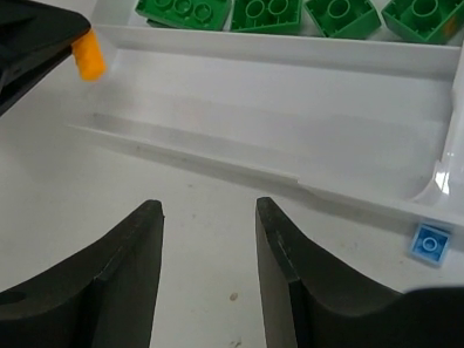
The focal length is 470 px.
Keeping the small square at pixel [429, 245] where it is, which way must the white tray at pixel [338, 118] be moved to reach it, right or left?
Right.

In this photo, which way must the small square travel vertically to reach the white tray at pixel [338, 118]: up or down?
Up.

